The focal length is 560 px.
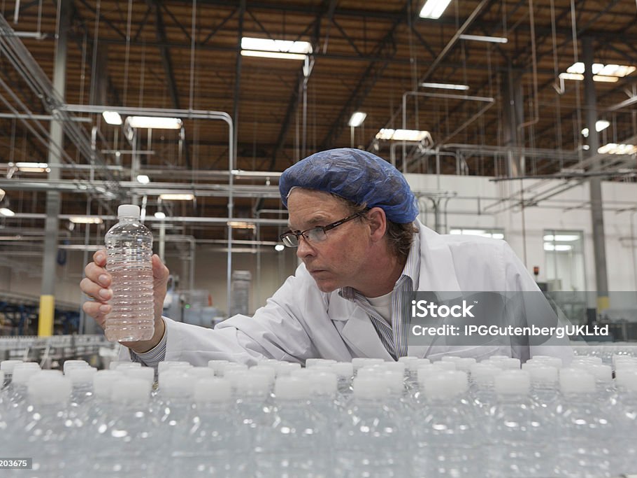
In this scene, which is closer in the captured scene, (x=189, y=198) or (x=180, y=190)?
(x=180, y=190)

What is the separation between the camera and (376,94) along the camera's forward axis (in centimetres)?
1045

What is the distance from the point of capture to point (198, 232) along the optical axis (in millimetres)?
18426

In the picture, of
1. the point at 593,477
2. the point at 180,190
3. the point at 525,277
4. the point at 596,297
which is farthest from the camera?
the point at 596,297

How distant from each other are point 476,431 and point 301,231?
0.84 meters

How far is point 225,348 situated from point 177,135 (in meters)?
10.6

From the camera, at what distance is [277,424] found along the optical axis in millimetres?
642

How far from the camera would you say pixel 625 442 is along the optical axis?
0.64m

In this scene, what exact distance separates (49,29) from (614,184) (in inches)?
370

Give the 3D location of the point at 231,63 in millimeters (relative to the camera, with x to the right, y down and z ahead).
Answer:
(-1434, -2907, 9231)

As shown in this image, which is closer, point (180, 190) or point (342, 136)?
point (180, 190)

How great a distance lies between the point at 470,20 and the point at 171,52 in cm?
533

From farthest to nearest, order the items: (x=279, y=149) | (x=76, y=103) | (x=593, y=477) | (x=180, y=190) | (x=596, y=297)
(x=279, y=149)
(x=76, y=103)
(x=596, y=297)
(x=180, y=190)
(x=593, y=477)

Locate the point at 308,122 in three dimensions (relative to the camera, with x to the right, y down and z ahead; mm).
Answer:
(-219, -2457, 11688)

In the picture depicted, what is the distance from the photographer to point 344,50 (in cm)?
905

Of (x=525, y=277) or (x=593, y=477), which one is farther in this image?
(x=525, y=277)

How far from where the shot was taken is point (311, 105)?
10.9m

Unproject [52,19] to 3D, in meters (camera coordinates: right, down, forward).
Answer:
(-3.74, -3.09, 7.91)

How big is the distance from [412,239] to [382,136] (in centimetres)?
691

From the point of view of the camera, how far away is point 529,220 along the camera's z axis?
9.06 metres

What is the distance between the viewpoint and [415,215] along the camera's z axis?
1.59 m

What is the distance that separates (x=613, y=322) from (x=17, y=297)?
863cm

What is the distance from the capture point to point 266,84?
997 cm
